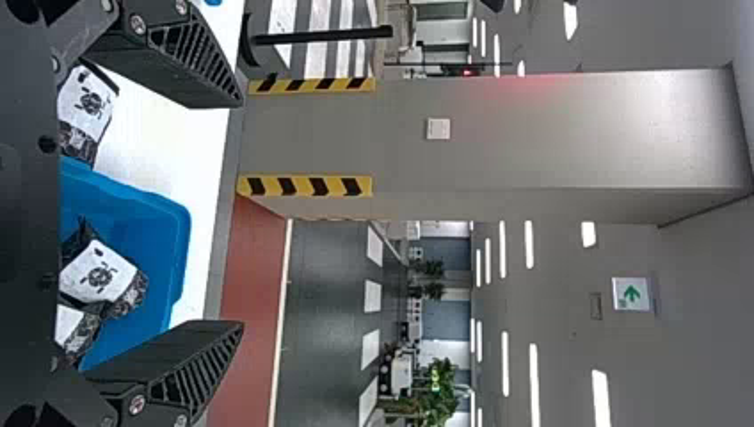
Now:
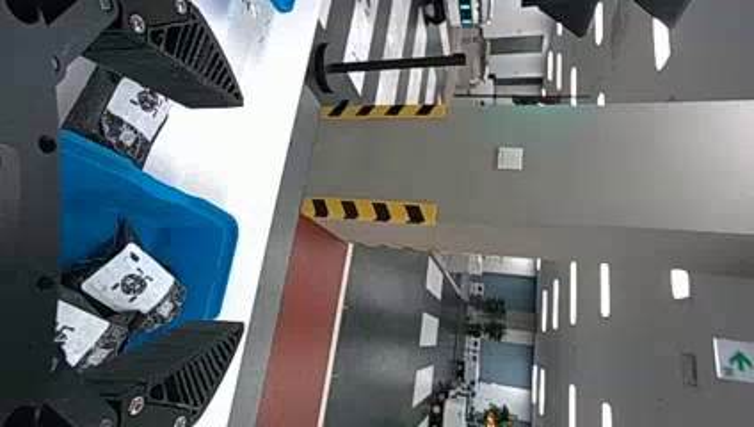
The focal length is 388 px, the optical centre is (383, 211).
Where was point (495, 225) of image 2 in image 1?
[427, 192]
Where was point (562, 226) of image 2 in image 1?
[487, 190]
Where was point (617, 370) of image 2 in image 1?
[541, 314]
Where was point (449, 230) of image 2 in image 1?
[385, 200]
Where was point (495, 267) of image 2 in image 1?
[431, 231]
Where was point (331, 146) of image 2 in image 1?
[263, 123]
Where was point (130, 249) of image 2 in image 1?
[94, 246]
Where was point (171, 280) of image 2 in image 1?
[134, 270]
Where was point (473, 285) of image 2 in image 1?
[412, 250]
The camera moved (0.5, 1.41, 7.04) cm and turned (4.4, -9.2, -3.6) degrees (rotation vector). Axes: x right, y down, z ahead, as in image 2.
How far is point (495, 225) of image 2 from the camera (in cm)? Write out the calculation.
Same point in image 1: (427, 192)
Lens distortion: small
Corrected for the turn = (427, 192) rotated by (-4.4, 9.2, 3.6) degrees = (492, 227)
Parallax in x = 492 - 495 = -3 px, too small to triangulate
Estimated depth ~ 197.1 cm
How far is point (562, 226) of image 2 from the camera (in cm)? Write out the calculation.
Same point in image 1: (487, 190)
Lens distortion: small
Corrected for the turn = (487, 190) rotated by (-4.4, 9.2, 3.6) degrees = (558, 228)
Parallax in x = 558 - 562 = -4 px, too small to triangulate
Estimated depth ~ 188.3 cm
